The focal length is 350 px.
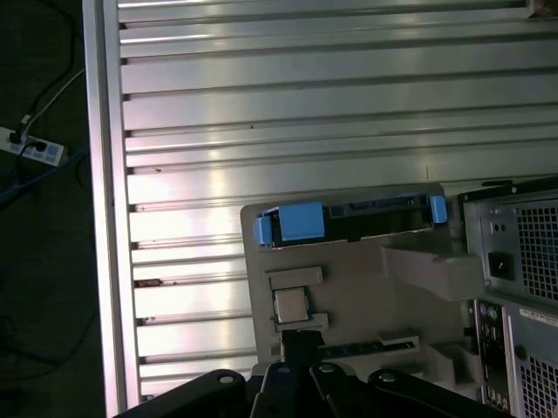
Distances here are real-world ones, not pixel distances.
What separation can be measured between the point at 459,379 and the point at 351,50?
1.158 feet

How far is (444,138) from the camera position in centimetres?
37.6

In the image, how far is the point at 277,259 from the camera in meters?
0.356

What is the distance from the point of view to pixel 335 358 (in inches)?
13.20

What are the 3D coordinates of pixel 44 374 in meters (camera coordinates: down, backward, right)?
(0.542, -1.150, -0.783)

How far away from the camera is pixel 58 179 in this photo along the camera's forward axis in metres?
1.183

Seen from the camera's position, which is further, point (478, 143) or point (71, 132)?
point (71, 132)

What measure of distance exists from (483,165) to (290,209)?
0.920 feet

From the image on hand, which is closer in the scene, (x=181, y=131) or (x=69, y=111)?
(x=181, y=131)

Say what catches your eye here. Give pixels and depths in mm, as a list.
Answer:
- power strip (35, 151): 1166 mm

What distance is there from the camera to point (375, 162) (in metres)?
0.373

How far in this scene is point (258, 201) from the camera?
36.8 cm

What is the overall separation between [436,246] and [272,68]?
25.9 cm

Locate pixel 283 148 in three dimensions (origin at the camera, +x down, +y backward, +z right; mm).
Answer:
(-69, -372, 7)

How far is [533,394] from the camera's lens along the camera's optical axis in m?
0.284

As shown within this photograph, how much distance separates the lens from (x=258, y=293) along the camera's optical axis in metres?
0.354

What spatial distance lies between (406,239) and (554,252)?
0.412 feet
